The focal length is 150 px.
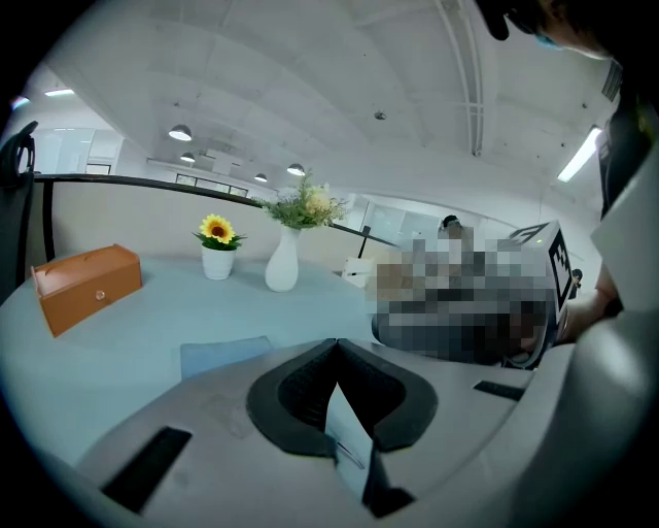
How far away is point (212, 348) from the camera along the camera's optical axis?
0.193m

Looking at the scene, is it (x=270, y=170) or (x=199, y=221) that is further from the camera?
(x=270, y=170)

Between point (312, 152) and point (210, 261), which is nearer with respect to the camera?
point (210, 261)

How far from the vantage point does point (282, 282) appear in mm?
458

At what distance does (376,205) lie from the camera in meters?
4.783

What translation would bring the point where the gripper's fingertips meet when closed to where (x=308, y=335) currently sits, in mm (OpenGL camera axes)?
(-61, -102, -207)

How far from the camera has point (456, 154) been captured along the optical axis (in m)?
2.412

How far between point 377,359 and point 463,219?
4.209m

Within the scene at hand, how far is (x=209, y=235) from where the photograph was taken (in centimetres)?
34.7

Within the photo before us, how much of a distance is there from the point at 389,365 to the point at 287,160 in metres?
5.912

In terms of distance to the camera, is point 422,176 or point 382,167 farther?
point 382,167

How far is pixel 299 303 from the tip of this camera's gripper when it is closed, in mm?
351

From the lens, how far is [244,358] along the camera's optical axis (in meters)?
0.201

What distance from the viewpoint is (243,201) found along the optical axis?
56.9 cm

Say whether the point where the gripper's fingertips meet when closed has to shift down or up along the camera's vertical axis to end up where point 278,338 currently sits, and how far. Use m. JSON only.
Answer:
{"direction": "down", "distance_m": 0.094}

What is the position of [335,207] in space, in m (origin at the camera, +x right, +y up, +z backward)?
(0.007, 0.169, -0.455)

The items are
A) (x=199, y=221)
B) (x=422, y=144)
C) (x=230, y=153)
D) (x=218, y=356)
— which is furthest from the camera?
(x=230, y=153)

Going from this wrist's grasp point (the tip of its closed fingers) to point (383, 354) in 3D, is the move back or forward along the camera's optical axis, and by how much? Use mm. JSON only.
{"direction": "back", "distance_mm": 29}

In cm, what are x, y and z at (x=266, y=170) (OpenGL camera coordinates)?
(-242.4, 338.9, -492.9)

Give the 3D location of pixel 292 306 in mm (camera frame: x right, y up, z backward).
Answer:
(-110, -119, -413)

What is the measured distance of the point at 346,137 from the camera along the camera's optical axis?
3.473m

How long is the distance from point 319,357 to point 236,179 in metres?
6.552

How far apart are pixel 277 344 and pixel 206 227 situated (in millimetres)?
349

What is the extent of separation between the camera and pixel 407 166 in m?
3.147

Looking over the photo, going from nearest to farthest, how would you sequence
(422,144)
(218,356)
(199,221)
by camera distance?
(218,356) < (199,221) < (422,144)

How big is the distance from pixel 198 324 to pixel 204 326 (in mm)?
14

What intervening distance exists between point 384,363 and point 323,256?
0.966 metres
